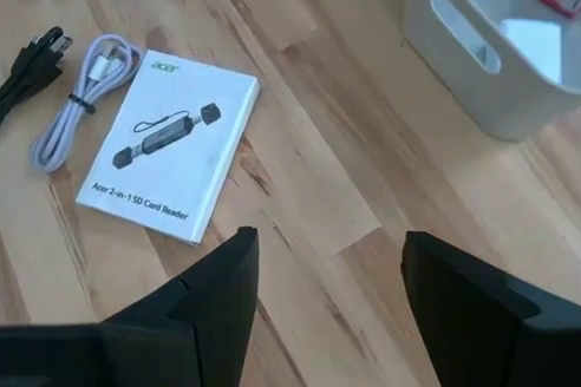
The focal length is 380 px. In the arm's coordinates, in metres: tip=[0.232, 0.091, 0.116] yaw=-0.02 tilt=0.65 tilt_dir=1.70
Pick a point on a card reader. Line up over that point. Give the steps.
Card reader: pixel (168, 139)
Spot straight below the gripper: (338, 267)
Error right in the picture ~ -0.109 m
Error up in the picture ~ 0.080 m
Picture right, in the arm's axes = (cos(yaw), sin(yaw)) = (cos(-0.02), sin(-0.02)) = (1.000, -0.020)
Picture up, in the arm's axes = (-sin(yaw), cos(yaw)) = (0.020, 1.000)
Move = error right * picture right + error up * picture up = -0.109 * (1.000, -0.020) + 0.080 * (0.020, 1.000) = (-0.107, 0.082) m
Goal = tip + move = (0.232, 0.091) + (-0.107, 0.082) = (0.125, 0.173) m
Distance to move = sqrt((-0.107)**2 + 0.082**2) = 0.135 m
Lined up before the move (within 0.02 m)? 0.135 >= 0.02, so no
